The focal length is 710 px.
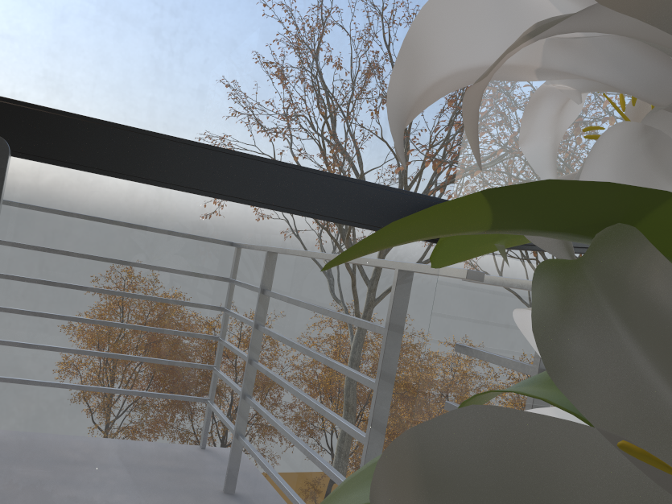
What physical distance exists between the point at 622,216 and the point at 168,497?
6868mm

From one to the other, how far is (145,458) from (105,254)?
153 inches

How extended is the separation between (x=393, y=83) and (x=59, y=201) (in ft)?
11.4

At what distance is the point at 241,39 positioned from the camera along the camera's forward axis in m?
3.91

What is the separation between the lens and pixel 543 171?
0.37 m

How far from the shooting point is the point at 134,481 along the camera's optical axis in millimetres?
6415

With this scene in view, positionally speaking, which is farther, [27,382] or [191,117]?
[27,382]

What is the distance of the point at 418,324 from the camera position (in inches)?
164

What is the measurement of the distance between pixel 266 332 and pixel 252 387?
54 cm

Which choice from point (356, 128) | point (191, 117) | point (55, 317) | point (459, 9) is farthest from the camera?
point (55, 317)

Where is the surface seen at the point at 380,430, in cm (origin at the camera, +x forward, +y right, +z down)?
(659, 41, 165)

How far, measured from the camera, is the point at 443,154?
76.6 feet

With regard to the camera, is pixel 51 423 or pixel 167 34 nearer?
pixel 51 423

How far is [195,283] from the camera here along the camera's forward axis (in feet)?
12.4

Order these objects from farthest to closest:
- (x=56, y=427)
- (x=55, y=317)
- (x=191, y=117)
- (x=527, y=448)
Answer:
(x=55, y=317)
(x=191, y=117)
(x=56, y=427)
(x=527, y=448)

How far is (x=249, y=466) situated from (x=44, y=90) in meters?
4.51

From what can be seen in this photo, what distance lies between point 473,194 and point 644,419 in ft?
0.25

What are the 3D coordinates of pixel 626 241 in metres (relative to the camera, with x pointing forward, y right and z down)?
(0.21, 0.08, 0.00)

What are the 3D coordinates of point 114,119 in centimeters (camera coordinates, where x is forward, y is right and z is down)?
(353, -110, -66)

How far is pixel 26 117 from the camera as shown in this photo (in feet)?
3.87

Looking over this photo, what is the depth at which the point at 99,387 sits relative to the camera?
6709 millimetres

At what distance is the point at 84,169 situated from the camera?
122 cm

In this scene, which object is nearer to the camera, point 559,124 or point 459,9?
point 459,9
